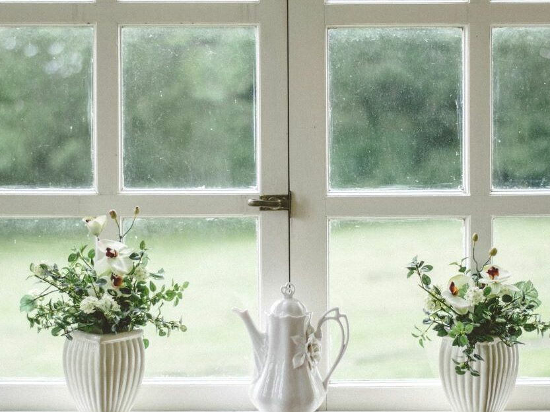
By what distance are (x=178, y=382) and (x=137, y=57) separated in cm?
82

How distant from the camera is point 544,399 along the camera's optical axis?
153cm

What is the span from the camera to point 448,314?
1.36 m

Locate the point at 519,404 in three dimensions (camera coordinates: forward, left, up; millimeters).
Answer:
(1540, -617, -500)

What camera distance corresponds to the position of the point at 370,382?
1.56 m

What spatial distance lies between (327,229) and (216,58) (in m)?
0.51

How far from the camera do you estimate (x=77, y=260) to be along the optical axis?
153 centimetres

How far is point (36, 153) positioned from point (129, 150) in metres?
0.23

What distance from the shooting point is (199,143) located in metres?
1.56

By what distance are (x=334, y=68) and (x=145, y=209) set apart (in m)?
0.59

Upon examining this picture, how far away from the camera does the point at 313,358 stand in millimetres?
1351

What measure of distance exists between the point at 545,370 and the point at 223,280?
0.85 metres

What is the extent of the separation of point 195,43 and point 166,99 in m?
0.16

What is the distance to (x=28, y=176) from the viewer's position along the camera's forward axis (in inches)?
61.8

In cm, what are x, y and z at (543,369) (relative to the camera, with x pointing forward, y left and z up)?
(154, -68, -41)

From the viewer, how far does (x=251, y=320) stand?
1383 mm

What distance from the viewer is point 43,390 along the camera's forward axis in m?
1.56

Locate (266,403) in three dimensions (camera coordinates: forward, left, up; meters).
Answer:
(1.34, 0.02, -0.43)
